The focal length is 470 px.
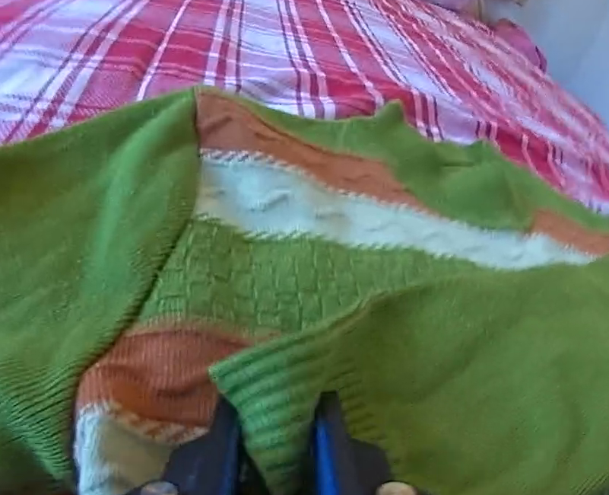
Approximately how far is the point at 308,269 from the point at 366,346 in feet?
0.136

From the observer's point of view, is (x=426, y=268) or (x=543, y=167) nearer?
(x=426, y=268)

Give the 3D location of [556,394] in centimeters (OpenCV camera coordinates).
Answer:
(10.0, 5.5, 15.7)

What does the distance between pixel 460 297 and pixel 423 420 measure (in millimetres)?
69

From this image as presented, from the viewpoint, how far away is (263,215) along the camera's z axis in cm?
19.7

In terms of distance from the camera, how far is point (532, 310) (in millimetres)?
200

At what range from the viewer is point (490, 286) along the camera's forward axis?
20.3 cm

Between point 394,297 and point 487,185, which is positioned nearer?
point 394,297

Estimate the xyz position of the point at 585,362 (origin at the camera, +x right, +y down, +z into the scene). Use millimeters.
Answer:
(126, 48, 176)

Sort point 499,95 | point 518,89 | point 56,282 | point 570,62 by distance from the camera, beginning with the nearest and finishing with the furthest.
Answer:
point 56,282, point 499,95, point 518,89, point 570,62

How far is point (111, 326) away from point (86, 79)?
0.191 meters

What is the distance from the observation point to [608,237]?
328mm

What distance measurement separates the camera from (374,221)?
0.720 ft

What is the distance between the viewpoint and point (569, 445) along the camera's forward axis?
0.138 m

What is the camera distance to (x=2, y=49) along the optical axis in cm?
25.2

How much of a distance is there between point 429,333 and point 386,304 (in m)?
0.020

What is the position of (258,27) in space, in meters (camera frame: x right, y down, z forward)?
(-0.042, -0.220, 0.427)

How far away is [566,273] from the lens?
0.238 meters

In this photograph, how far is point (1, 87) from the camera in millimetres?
220

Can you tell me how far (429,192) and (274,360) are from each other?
0.182 m

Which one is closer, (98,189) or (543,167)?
(98,189)

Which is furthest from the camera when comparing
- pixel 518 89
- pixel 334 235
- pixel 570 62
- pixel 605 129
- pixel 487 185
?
pixel 570 62

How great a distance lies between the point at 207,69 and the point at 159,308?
0.736 feet
